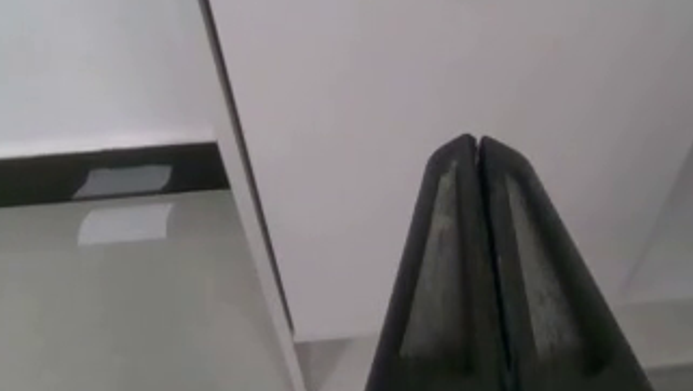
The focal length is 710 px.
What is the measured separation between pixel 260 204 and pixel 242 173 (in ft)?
0.09

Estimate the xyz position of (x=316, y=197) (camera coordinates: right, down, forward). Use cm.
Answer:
(-1.3, 0.1, 33.6)

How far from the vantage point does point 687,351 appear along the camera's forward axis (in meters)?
0.52

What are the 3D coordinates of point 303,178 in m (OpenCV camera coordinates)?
(-0.019, -0.008, 0.325)

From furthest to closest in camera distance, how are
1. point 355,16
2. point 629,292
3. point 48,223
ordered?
point 48,223 > point 629,292 > point 355,16

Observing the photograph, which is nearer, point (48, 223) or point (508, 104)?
point (508, 104)

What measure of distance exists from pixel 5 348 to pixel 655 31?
0.51m

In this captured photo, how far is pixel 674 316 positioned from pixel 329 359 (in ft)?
0.91

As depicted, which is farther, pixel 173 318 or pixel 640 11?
pixel 173 318

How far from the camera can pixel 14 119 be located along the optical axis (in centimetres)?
60.8

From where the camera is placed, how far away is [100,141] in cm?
62.5

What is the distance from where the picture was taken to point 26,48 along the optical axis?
554mm

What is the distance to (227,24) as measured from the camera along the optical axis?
256mm

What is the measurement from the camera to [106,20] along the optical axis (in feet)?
1.75

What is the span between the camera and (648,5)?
26.2 centimetres

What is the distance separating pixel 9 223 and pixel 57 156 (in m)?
0.07

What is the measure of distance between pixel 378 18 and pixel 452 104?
57 mm

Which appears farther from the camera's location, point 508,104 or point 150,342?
point 150,342

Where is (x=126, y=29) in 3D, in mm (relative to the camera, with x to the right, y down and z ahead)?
(-162, -124, 542)

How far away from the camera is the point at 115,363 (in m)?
0.55

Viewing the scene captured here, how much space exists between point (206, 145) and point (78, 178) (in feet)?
0.38

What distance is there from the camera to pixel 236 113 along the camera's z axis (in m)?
0.29

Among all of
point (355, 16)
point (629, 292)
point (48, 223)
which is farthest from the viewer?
point (48, 223)
